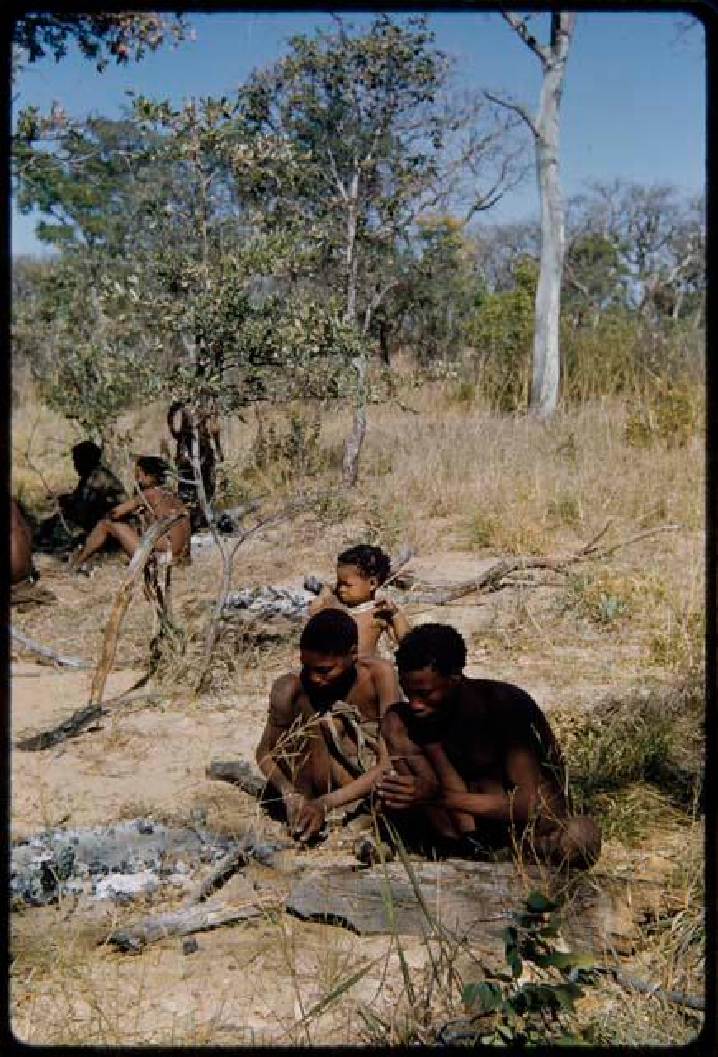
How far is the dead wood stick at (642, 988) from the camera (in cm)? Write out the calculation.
Edge pixels: (594, 970), (704, 1007)
Physical span ≈ 24.5 cm
Apparent span = √((704 - 594)² + (1007 - 970)²) = 116 px
Focal length ≈ 1190 px
Distance from the camera = focal length × physical span / apparent span = 1190 × 24.5 / 116 = 251.3 cm
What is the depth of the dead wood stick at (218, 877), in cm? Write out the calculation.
Edge pixels: (185, 906), (250, 843)
Physical span ≈ 25.5 cm
Apparent span = √((250 - 185)² + (906 - 843)²) = 91 px
Distance from the camera = focal length × physical span / apparent span = 1190 × 25.5 / 91 = 333.5 cm
